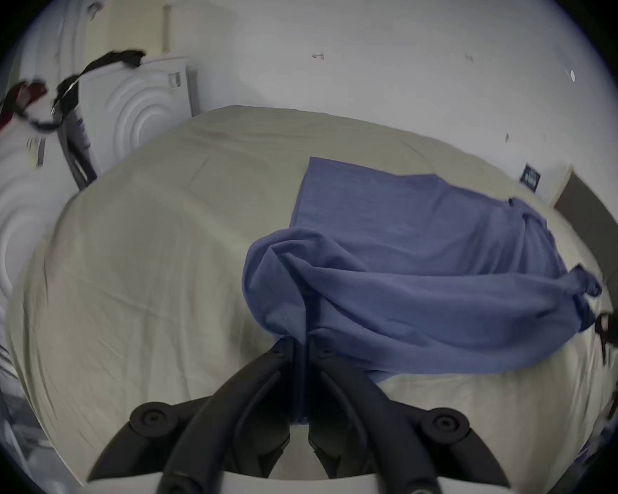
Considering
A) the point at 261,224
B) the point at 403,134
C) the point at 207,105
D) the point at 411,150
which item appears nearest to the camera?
the point at 261,224

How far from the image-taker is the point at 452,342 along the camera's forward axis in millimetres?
122

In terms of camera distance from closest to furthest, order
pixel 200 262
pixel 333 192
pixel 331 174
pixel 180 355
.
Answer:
pixel 180 355
pixel 200 262
pixel 333 192
pixel 331 174

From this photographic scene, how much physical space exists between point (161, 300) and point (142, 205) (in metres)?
0.175

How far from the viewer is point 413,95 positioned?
24.46 inches

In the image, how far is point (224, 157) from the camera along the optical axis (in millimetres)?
311

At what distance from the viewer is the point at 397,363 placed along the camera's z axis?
113 millimetres

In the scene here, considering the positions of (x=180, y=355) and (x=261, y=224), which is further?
(x=261, y=224)

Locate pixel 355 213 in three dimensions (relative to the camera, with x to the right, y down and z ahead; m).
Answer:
(0.053, -0.038, 0.220)

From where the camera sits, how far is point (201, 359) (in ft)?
0.368

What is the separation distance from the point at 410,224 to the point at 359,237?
0.238 feet

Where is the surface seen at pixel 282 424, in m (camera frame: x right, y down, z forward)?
(-0.012, 0.082, 0.068)

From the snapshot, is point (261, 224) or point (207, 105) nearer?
point (261, 224)

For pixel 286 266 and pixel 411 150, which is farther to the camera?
pixel 411 150

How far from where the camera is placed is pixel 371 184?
0.266 metres

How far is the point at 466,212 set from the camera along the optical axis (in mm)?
243

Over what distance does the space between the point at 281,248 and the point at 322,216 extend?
82 millimetres

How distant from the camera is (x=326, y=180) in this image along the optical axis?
0.263m

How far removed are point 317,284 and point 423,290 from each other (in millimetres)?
82

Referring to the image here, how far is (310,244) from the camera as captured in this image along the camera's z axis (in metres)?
0.153

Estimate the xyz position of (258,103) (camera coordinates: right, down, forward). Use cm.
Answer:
(-23.5, -69.4, 78.4)

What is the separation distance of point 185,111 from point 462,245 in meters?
1.106

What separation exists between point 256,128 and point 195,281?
440 millimetres
